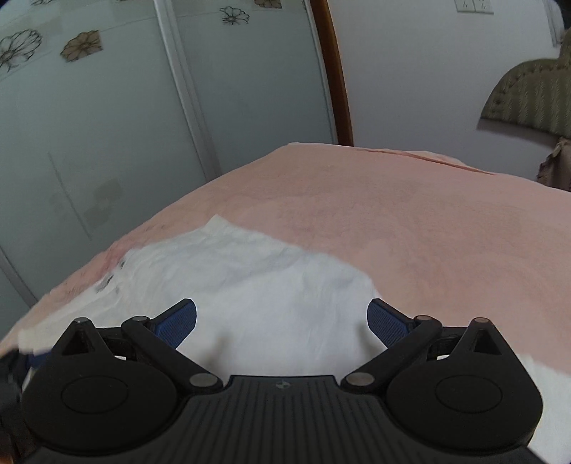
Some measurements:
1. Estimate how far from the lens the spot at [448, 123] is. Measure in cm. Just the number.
102.4
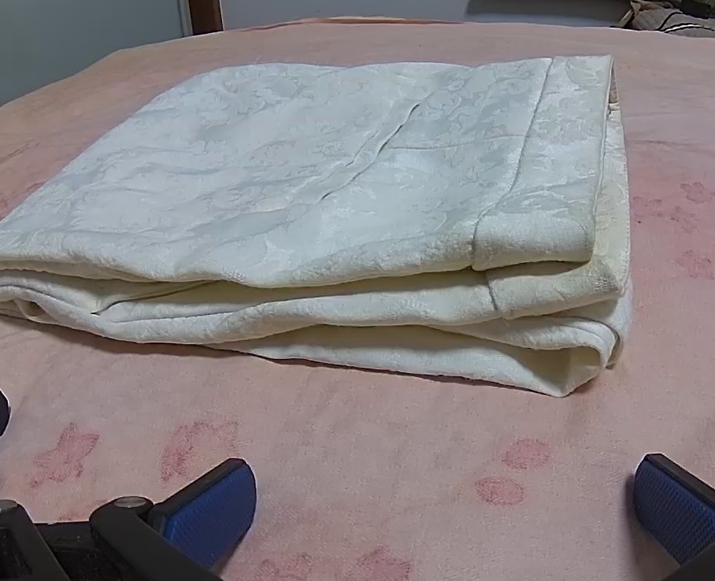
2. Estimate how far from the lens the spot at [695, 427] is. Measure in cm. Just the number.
15.1
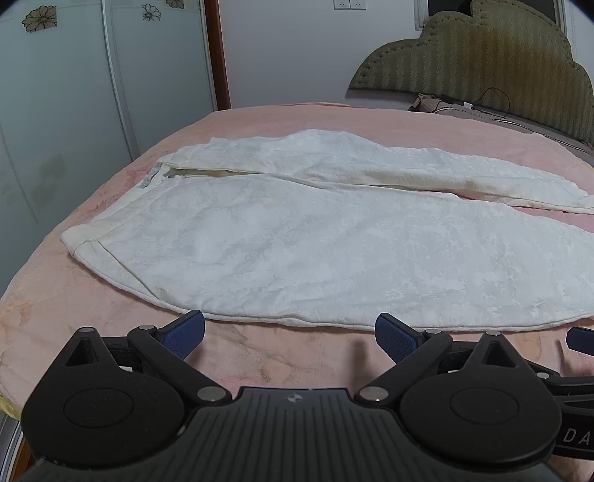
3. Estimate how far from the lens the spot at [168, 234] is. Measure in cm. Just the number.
25.8
